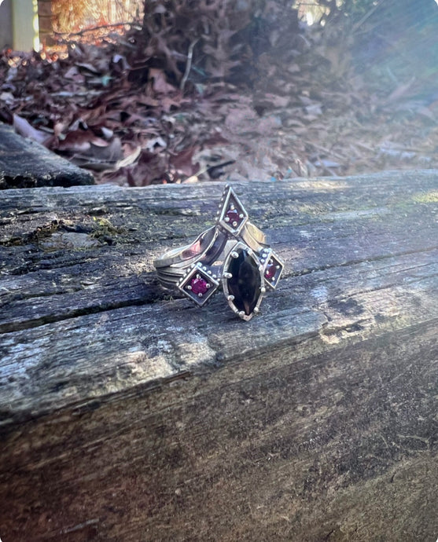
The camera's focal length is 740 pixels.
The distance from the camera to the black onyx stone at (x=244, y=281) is 0.129 m.
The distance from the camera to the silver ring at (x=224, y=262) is 0.134 m.
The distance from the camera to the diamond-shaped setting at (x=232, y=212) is 0.138 m.
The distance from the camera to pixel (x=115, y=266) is 0.138 m.
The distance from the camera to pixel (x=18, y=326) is 0.118 m.
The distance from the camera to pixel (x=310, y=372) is 0.123 m.
